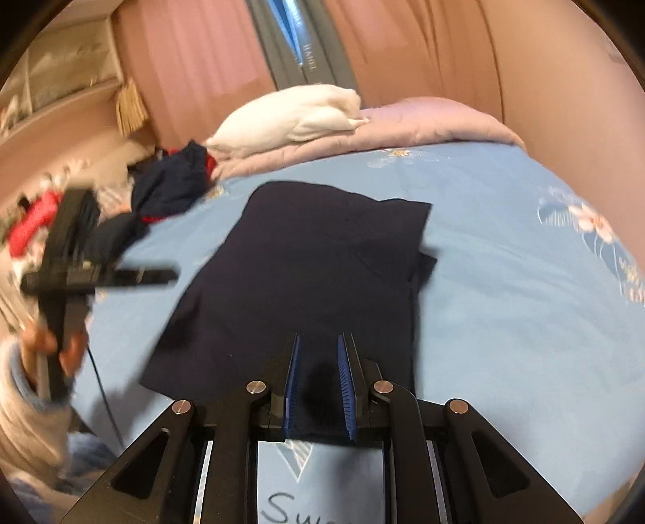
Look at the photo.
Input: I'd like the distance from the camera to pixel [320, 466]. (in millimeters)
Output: About 135 mm.
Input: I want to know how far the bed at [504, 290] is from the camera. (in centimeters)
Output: About 19.3 cm.
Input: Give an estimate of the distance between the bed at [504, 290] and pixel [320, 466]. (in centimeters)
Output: About 21.7 cm.
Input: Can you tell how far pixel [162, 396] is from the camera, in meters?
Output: About 0.199 m.
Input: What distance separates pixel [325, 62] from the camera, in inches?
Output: About 32.6 in.
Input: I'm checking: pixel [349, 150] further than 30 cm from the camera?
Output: Yes.
